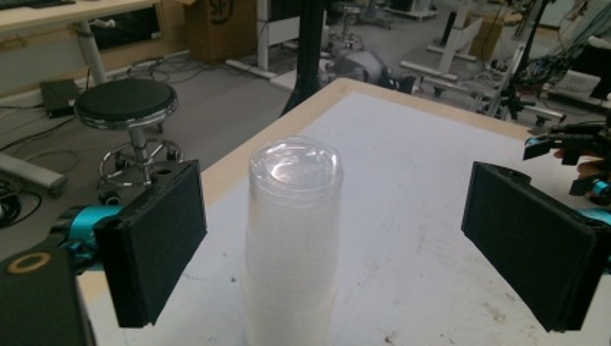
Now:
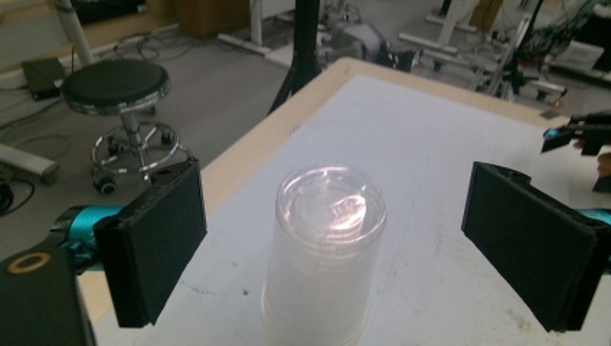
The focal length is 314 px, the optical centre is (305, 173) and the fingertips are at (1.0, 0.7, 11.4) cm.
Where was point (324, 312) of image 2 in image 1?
[292, 267]
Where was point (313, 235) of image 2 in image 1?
[277, 188]
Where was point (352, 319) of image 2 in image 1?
[319, 280]
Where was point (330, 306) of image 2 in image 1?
[297, 261]
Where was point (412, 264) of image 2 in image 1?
[394, 260]
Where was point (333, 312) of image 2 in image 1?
[300, 268]
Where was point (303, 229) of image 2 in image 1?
[269, 184]
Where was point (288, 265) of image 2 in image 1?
[259, 220]
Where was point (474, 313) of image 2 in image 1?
[451, 305]
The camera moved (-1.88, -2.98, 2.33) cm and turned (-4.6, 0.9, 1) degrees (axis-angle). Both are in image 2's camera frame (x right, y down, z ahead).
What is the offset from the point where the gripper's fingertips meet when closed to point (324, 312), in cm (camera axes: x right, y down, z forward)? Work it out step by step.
In image 1: (292, 267)
Lens distortion: small
Corrected for the turn = (292, 267) rotated by (4.6, -0.9, -1) degrees = (289, 240)
Shift in y = 240 − 312 = -72 px
Pixels from centre = 240 − 173 = 67 px
Depth = (focal length × move down − pixels from centre × move ahead) / shift = (314 × (-2.98) − 67 × 2.33) / (-72) = (-935.72 − 156.11) / (-72) = -1091.83 / (-72) = 15.2 cm
Right of the camera = (x − centre x) × depth / focal length = (324 − 305) × 15.2 / 314 = 0.9 cm
Down from the camera = (y − centre y) × depth / focal length = (312 − 173) × 15.2 / 314 = 6.7 cm
From the fingertips = (right, down, depth) − fingertips = (0.9, 6.7, 15.2) − (1.0, 0.7, 11.4) = (-0.1, 6.0, 3.8) cm
Would closing now pinch that exact spot? no
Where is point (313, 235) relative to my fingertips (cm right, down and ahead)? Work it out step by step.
In image 1: (277, 188)
Lens distortion: small
Corrected for the turn = (277, 188) rotated by (4.6, -0.9, -1) degrees = (272, 163)
Shift in y = 163 − 235 = -72 px
Pixels from centre = 163 − 173 = -10 px
Depth = (focal length × move down − pixels from centre × move ahead) / shift = (314 × (-2.98) − (-10) × 2.33) / (-72) = (-935.72 − (-23.3)) / (-72) = -912.42 / (-72) = 12.7 cm
Right of the camera = (x − centre x) × depth / focal length = (313 − 305) × 12.7 / 314 = 0.3 cm
Down from the camera = (y − centre y) × depth / focal length = (235 − 173) × 12.7 / 314 = 2.5 cm
From the fingertips = (right, down, depth) − fingertips = (0.3, 2.5, 12.7) − (1.0, 0.7, 11.4) = (-0.7, 1.8, 1.3) cm
Would closing now pinch that exact spot? no
